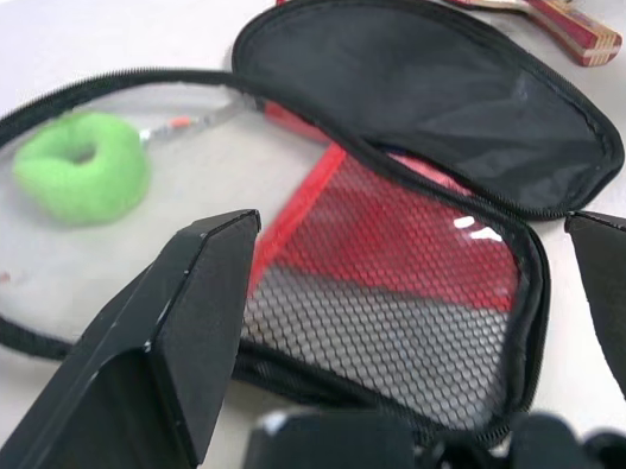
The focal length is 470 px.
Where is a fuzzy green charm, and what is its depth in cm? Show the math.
Position in the image: (82, 166)
Opposite edges: (44, 208), (131, 127)
Size in the image = sqrt((131 - 44)**2 + (208 - 127)**2) = 119 px
True size ~ 4.6 cm
Distance from the camera = focal length * true size / size in the image = 470 * 4.6 / 119 = 18.2 cm
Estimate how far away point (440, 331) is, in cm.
15.7
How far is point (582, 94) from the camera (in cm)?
28.9
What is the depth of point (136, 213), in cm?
18.5
